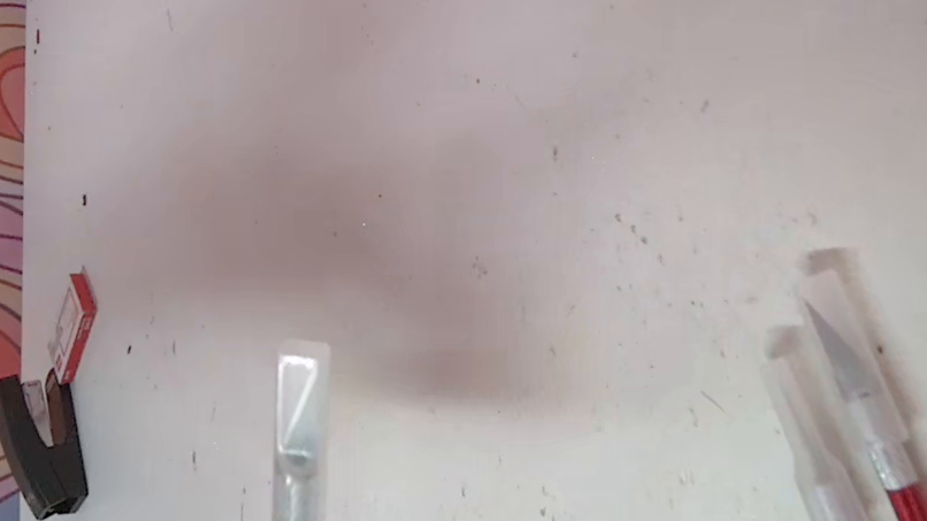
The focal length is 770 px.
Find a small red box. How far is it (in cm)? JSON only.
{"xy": [76, 315], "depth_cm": 57.5}
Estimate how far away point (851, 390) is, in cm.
19.7
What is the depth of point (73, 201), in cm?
62.0
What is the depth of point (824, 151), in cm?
21.2
